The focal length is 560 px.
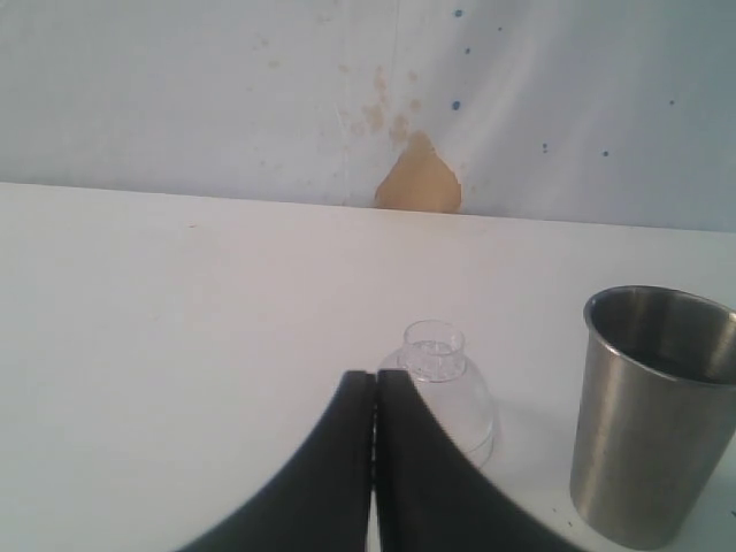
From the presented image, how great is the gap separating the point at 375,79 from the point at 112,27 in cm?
30.7

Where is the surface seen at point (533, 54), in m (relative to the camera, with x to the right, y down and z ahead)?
(0.189, -0.222, 0.644)

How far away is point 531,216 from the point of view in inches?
29.04

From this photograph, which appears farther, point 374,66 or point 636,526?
point 374,66

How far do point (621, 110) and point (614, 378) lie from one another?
49.2cm

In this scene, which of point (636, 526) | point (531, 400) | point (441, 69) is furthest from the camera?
point (441, 69)

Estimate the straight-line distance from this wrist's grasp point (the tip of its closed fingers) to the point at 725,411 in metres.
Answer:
0.21

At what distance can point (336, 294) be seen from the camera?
53.9 centimetres

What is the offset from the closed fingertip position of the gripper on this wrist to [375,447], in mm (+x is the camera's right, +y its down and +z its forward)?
(0, 2, -21)

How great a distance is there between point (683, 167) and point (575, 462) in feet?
1.67

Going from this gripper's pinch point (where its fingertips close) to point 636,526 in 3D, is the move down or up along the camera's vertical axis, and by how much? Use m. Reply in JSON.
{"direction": "down", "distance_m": 0.113}

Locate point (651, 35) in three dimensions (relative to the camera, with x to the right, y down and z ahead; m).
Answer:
(0.314, -0.237, 0.629)

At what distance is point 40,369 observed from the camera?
421 millimetres

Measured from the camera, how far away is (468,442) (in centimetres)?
35.0

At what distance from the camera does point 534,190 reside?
0.72 meters

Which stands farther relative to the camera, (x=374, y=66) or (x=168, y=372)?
(x=374, y=66)

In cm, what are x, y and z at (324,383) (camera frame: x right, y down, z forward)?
(-3.1, 9.9, 42.2)

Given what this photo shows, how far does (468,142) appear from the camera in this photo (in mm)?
695

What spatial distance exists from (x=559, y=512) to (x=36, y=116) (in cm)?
71.7

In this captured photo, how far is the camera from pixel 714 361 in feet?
0.98

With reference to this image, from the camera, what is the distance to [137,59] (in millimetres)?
670

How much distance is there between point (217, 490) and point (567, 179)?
1.827 ft

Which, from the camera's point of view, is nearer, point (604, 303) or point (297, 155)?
point (604, 303)

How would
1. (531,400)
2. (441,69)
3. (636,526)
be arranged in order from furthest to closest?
(441,69)
(531,400)
(636,526)

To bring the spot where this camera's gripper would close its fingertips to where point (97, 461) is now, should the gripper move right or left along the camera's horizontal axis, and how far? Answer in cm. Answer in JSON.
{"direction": "left", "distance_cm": 16.5}

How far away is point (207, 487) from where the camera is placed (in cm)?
33.4

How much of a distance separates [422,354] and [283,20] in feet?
1.50
